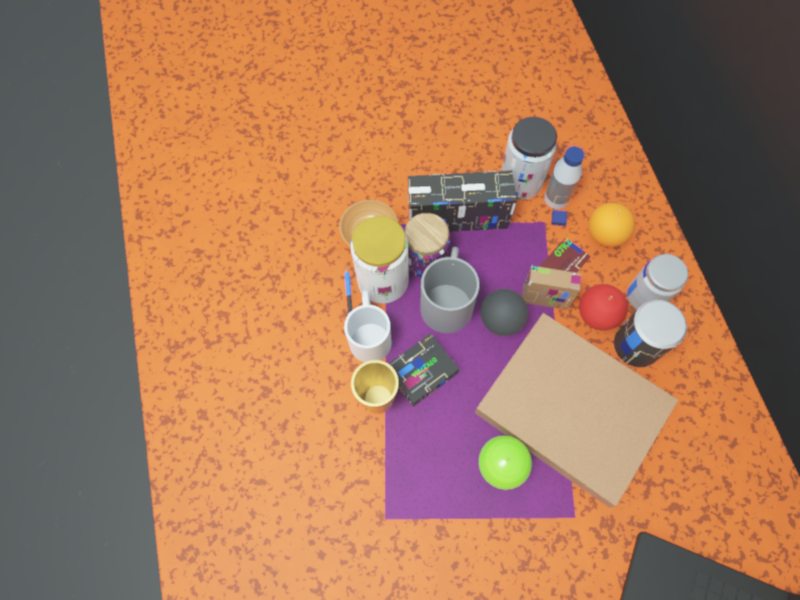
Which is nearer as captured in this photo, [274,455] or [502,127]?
[274,455]

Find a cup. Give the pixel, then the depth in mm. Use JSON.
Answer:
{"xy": [375, 385], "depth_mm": 972}

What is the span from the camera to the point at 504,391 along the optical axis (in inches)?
36.86

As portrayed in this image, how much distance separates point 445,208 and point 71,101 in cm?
159.9

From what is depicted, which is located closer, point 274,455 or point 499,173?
point 274,455

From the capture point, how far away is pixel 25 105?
2018 millimetres

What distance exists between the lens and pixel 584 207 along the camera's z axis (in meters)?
1.092

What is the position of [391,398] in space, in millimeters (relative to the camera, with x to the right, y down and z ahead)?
(-12, 136, 869)

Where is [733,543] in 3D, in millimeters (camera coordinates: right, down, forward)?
(472, 344, 889)

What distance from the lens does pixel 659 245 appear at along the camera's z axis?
1062mm

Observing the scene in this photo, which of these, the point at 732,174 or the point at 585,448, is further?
the point at 732,174

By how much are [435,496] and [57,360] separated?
1.259 meters

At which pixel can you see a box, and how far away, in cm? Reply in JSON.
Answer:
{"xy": [423, 369], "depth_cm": 95.9}

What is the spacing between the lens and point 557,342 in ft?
3.159

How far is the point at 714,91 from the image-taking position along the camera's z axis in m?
1.150

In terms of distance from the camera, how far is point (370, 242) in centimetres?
90.1

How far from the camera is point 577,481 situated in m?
0.899

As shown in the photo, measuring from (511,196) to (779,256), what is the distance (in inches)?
19.57

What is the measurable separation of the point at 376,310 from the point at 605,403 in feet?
1.200
